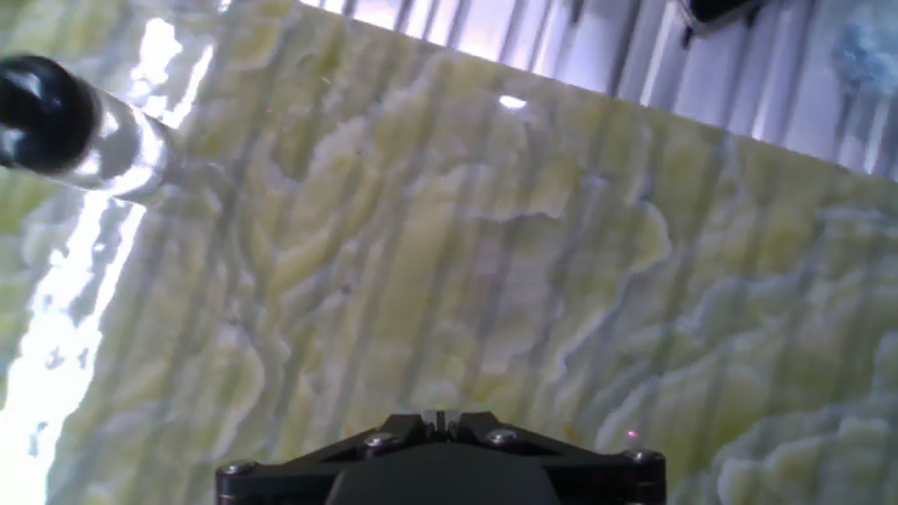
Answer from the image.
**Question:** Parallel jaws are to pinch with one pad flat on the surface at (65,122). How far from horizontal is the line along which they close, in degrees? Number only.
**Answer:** 16

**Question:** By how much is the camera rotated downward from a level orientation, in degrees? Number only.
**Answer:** 85

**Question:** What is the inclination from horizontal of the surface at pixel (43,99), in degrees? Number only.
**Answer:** 50

